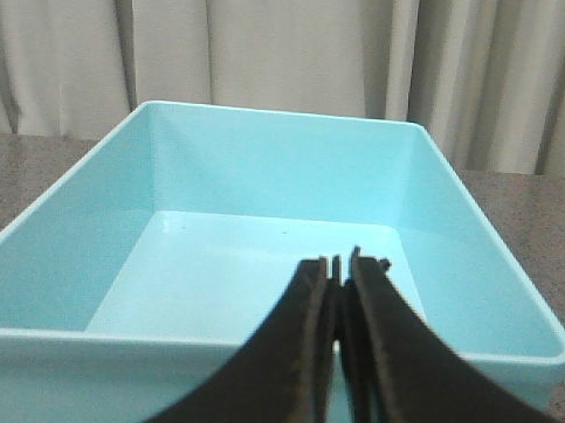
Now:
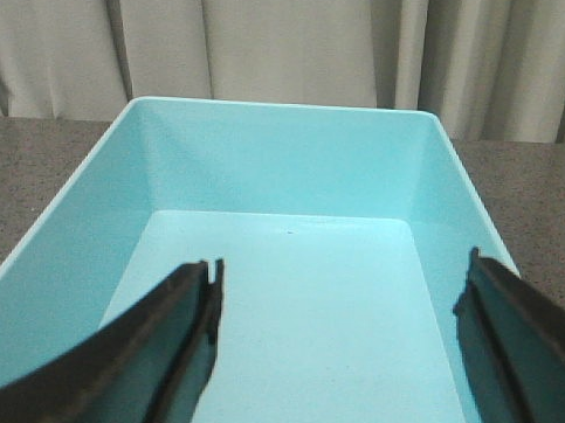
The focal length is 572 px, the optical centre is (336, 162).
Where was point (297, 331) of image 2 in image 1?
hidden
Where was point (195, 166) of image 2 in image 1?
[198, 169]
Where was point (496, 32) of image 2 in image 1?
[478, 69]
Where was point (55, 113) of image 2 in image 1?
[62, 132]
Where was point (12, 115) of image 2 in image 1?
[20, 132]
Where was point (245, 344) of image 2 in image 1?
[242, 319]
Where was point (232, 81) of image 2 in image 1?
[232, 105]
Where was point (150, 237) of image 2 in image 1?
[152, 232]
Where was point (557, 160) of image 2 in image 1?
[536, 187]
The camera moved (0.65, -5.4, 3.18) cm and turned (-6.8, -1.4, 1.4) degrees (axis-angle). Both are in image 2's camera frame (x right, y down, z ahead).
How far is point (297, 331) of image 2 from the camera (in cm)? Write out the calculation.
In image 1: hidden, so can't triangulate
Depth by eye ≈ 37.2 cm
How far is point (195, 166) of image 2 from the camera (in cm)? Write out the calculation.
In image 1: (198, 169)
Lens distortion: small
Without the rotation = (198, 169) rotated by (6.8, 1.4, -1.4) degrees = (211, 104)
Parallax in y = 104 − 166 = -62 px
Pixels from centre = 104 − 162 = -58 px
Depth = (focal length × move down − pixels from centre × move ahead) / parallax = (572 × (-5.4) − (-58) × 3.18) / (-62) = (-3088.8 − (-184.44)) / (-62) = -2904.36 / (-62) = 46.8 cm
